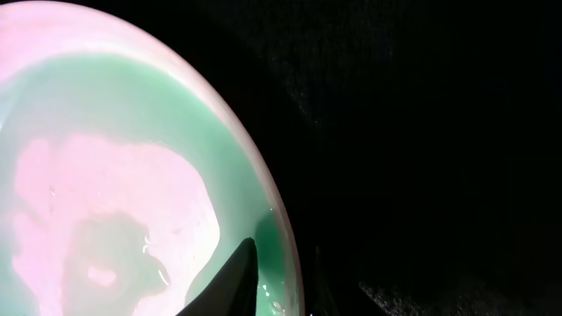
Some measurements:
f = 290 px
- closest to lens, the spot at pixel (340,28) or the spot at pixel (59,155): The spot at pixel (340,28).
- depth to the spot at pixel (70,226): 120 millimetres.
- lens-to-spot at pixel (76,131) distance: 113 millimetres.
